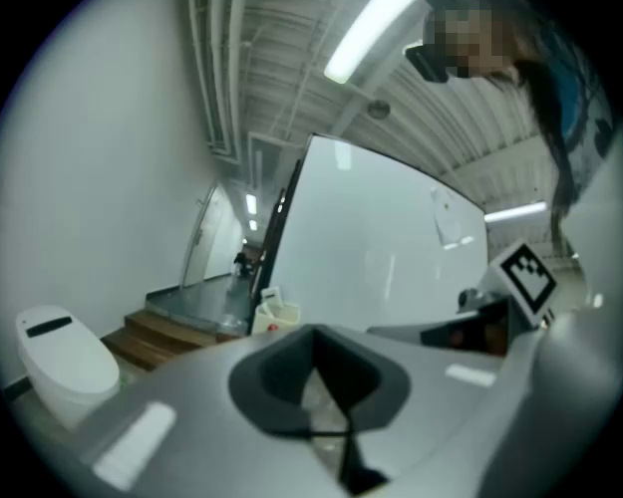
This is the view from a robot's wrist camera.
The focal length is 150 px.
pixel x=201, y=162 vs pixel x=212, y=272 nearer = Pixel x=201, y=162.
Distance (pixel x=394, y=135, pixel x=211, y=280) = 4.63 meters.
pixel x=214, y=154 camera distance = 2.00 meters.
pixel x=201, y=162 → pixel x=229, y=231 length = 2.57 meters.
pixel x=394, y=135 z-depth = 1.49 meters.
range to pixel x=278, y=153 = 2.04 meters.
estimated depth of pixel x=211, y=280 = 3.38 meters.
